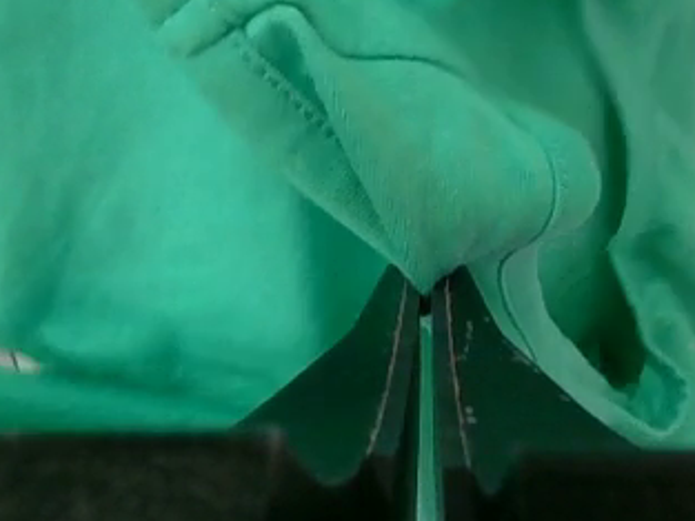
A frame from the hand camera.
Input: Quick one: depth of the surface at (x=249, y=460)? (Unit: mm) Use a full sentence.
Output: The surface at (x=249, y=460) appears at a camera distance of 36 millimeters.
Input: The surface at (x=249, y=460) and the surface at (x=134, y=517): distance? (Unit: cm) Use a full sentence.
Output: The distance from the surface at (x=249, y=460) to the surface at (x=134, y=517) is 0.5 centimeters.
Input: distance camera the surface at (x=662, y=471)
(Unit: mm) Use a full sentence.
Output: Measured from the camera, the surface at (x=662, y=471) is 33 millimeters away.
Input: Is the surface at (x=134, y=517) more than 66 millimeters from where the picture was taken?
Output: no
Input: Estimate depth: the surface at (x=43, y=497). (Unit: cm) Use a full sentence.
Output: The surface at (x=43, y=497) appears at a camera distance of 3.5 centimeters.
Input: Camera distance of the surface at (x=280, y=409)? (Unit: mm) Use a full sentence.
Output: The surface at (x=280, y=409) is at a depth of 88 millimeters.
